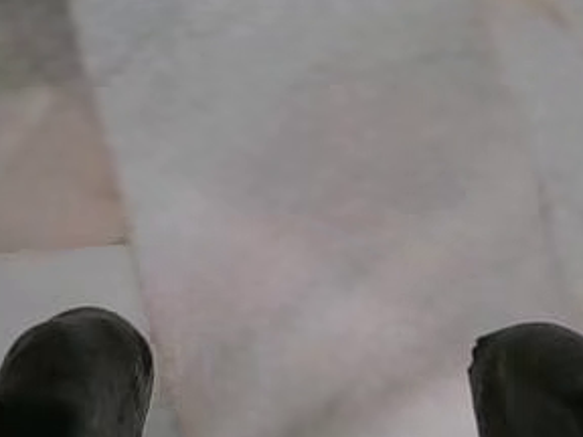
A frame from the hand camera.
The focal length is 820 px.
How far away does the point at (462,92) sit from the point where this was shot?
a) 23.7 cm
b) 66.8 cm
c) 112.3 cm
d) 39.8 cm
Answer: b) 66.8 cm
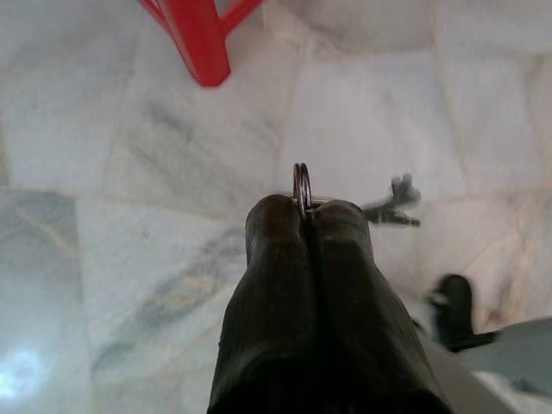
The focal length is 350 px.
How far away does the point at (81,133) sit from the point where this was shot?
a) 42.2 cm
b) 64.6 cm
Answer: b) 64.6 cm
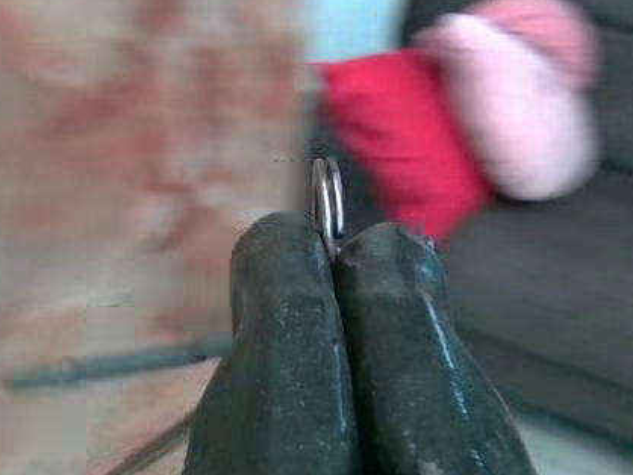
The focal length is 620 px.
How far away does the point at (615,351) sit from the point where this was shot?
a) 195.2 cm
b) 94.9 cm
c) 401.5 cm
d) 46.2 cm
Answer: b) 94.9 cm
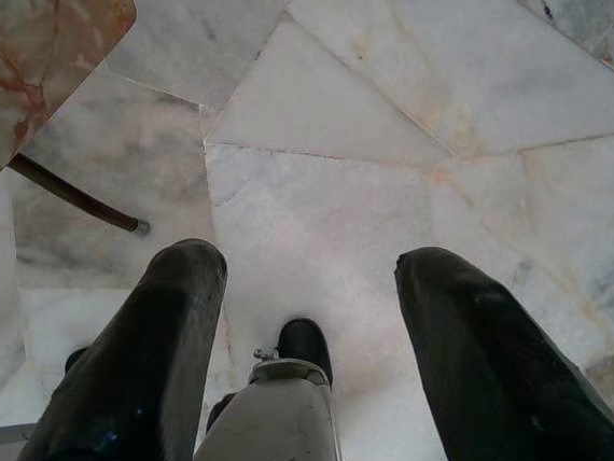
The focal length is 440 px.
How far away does the pale tiled floor at (380,69) sit from the point where this was shot?
a) 47.1 cm
b) 66.4 cm
Answer: b) 66.4 cm
